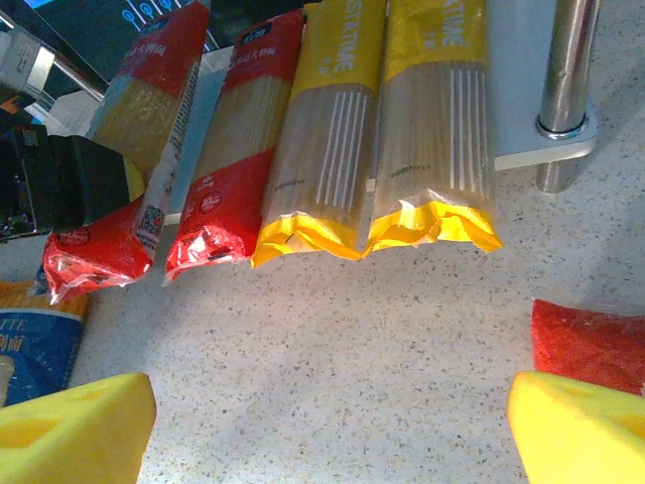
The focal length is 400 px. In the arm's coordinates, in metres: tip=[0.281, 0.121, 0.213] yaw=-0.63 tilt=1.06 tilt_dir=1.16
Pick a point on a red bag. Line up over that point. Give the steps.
Red bag: pixel (597, 348)
Spot straight below the gripper: (441, 454)
Offset right in the image ≈ 0.097 m
Offset up in the image ≈ 0.046 m
Image right, in the arm's axes = (cos(yaw), sin(yaw)) = (cos(-0.63), sin(-0.63)) = (0.808, -0.589)
Image up, in the arm's axes = (-sin(yaw), cos(yaw)) = (0.589, 0.808)
Move = offset right × image right + offset up × image up = 0.097 × (0.808, -0.589) + 0.046 × (0.589, 0.808) = (0.105, -0.020) m
New position = tip + move = (0.281, 0.121) + (0.105, -0.020) = (0.386, 0.101) m
Length of the move = √(0.105² + (-0.020)²) = 0.107 m
Lined up before moving (within 0.02 m)? 0.107 ≥ 0.02, so no
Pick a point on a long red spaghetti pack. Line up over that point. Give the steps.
Long red spaghetti pack: pixel (220, 222)
Spot straight below the gripper: (441, 454)
Offset right in the image ≈ -0.118 m
Offset up in the image ≈ 0.144 m
Image right, in the arm's axes = (cos(yaw), sin(yaw)) = (cos(-0.63), sin(-0.63)) = (0.808, -0.589)
Image up, in the arm's axes = (-sin(yaw), cos(yaw)) = (0.589, 0.808)
Move = offset right × image right + offset up × image up = -0.118 × (0.808, -0.589) + 0.144 × (0.589, 0.808) = (-0.011, 0.186) m
New position = tip + move = (0.281, 0.121) + (-0.011, 0.186) = (0.270, 0.307) m
Length of the move = √((-0.011)² + 0.186²) = 0.186 m
Lined up before moving (within 0.02 m)? 0.186 ≥ 0.02, so no
